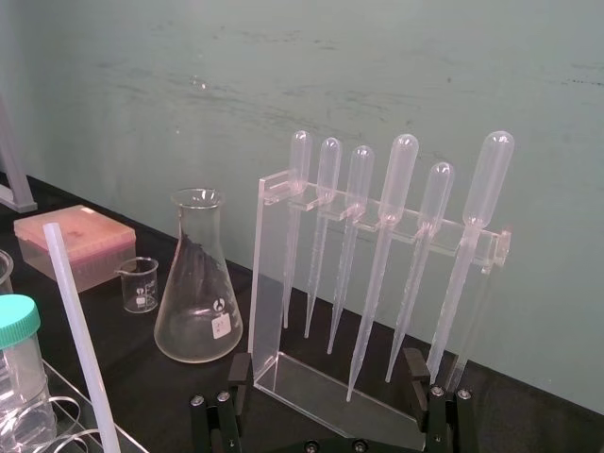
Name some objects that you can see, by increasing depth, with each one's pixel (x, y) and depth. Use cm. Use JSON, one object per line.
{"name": "white plastic rod", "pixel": [75, 317], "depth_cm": 14.6}
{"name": "clear plastic pipette", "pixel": [492, 166], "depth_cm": 19.3}
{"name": "clear plastic pipette", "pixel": [441, 176], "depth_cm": 20.1}
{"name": "clear plastic pipette", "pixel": [404, 149], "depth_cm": 20.2}
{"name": "clear plastic pipette", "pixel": [361, 163], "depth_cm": 22.1}
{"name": "clear plastic pipette", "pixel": [330, 148], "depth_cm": 23.1}
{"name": "clear plastic pipette", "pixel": [301, 143], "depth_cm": 24.4}
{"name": "small glass beaker", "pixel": [6, 261], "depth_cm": 25.5}
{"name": "clear acrylic rack", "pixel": [295, 383], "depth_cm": 33.3}
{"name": "glass conical flask", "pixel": [198, 320], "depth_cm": 33.3}
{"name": "small glass beaker", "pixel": [138, 275], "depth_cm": 38.6}
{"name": "pink plastic box", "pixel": [96, 244], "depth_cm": 42.4}

